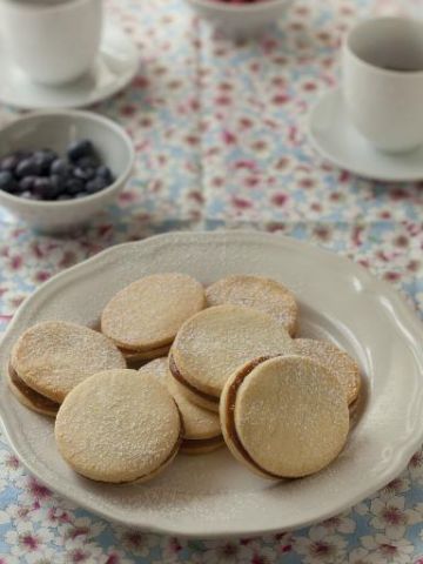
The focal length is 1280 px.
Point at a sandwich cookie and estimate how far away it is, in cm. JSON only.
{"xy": [284, 416], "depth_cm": 59.5}
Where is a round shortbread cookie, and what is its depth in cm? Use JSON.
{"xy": [119, 427], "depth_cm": 59.9}
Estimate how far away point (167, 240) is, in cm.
72.5
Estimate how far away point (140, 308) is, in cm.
67.5
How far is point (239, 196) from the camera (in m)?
0.814
